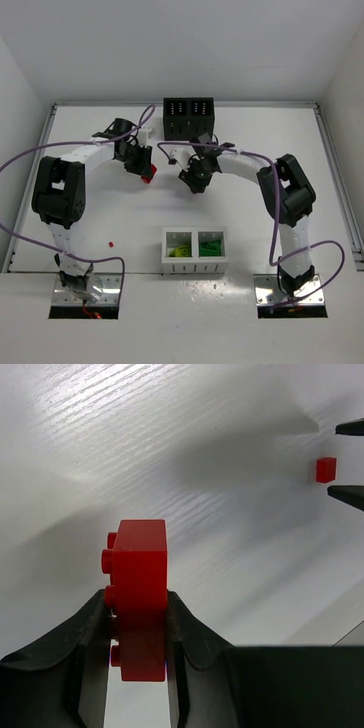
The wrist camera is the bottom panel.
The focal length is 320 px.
how long is the thing, the red lego brick located at <136, 582>
[centimeters] Return JSON.
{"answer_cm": 6.9}
How wide is the red lego brick located at <136, 582> from the gripper's point of view? [centimeters] Return JSON.
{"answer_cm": 2.4}
please estimate depth for the red lego brick located at <136, 582>
[centimeters] Return JSON.
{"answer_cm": 11.5}
